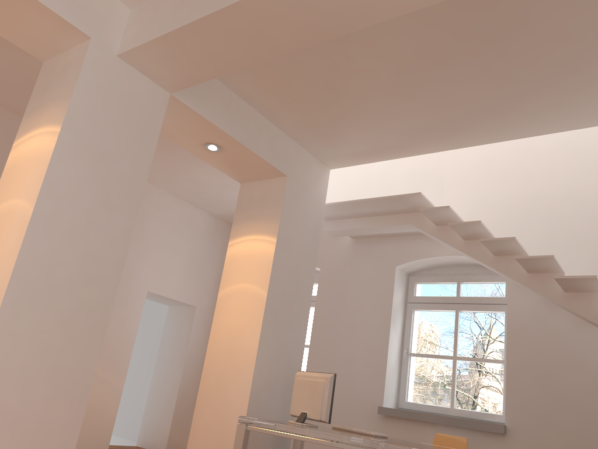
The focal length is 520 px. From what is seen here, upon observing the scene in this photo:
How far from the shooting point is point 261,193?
5266 mm

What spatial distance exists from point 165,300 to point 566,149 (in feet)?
18.0

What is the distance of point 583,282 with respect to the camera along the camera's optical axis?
4098 millimetres

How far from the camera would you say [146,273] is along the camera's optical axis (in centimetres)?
688

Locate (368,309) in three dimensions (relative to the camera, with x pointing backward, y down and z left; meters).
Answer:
(-6.28, 1.03, -0.84)

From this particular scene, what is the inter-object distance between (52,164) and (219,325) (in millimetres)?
2337

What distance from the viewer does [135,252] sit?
266 inches

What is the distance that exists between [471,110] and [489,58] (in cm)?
69

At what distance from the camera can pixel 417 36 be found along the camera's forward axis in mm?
3572

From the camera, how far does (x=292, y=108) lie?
15.4 ft

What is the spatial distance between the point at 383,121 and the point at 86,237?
2.71 m

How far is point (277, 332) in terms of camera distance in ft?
15.9

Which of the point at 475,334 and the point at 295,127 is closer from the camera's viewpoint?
the point at 295,127

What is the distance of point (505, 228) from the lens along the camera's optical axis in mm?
5646

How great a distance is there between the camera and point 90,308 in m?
3.33

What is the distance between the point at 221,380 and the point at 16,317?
216 cm

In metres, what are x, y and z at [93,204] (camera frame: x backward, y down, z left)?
(-3.40, -0.13, 1.35)

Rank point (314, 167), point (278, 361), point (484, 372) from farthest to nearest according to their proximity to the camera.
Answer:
1. point (484, 372)
2. point (314, 167)
3. point (278, 361)

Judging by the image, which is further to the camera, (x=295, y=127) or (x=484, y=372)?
(x=484, y=372)

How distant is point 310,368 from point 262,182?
256cm

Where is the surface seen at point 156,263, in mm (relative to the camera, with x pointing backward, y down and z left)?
(-7026, 527, 1929)

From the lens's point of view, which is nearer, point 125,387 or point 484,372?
point 484,372

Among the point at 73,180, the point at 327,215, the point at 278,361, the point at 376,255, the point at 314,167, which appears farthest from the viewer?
the point at 376,255
